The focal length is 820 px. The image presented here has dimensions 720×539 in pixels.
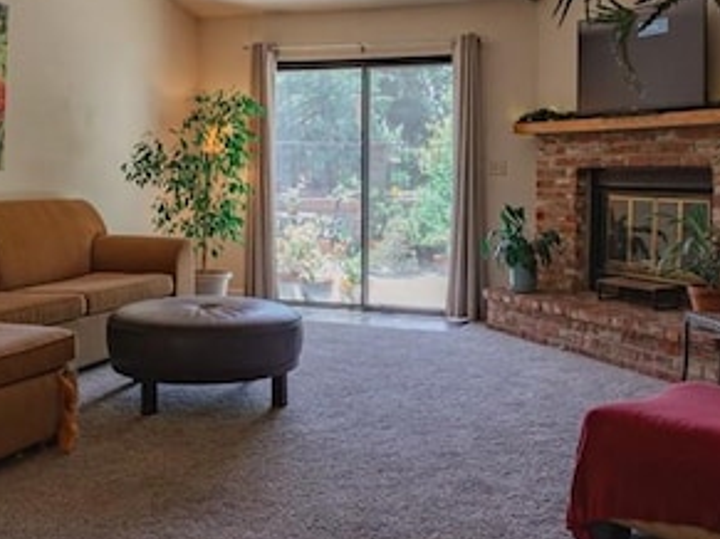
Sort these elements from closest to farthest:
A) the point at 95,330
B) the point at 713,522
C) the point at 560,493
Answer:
the point at 713,522, the point at 560,493, the point at 95,330

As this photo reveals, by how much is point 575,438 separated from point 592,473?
3.70 ft

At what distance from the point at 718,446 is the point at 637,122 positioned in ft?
11.5

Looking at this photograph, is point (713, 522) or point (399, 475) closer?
point (713, 522)

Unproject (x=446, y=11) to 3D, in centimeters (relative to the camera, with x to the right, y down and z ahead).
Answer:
(69, -207, 641)

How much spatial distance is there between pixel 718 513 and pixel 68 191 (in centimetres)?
471

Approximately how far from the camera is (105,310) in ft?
14.9

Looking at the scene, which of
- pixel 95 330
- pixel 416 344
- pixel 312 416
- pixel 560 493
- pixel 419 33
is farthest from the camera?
pixel 419 33

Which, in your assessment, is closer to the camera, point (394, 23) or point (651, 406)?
point (651, 406)

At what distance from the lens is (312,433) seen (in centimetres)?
352

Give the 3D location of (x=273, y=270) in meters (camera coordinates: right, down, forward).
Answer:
(-0.72, -0.01, 6.87)

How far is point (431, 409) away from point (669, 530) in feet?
5.48

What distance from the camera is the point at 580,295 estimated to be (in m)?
5.81

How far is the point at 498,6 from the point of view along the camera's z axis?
6.28m

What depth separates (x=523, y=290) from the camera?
19.7ft

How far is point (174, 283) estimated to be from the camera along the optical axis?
5.17 metres

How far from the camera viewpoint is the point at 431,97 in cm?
658

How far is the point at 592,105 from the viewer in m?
5.73

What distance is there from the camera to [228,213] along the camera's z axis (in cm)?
628

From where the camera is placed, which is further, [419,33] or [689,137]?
[419,33]

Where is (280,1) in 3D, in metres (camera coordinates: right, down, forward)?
(-0.64, -2.19, 6.49)

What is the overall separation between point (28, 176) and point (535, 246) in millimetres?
3551

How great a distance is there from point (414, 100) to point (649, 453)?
4.72m
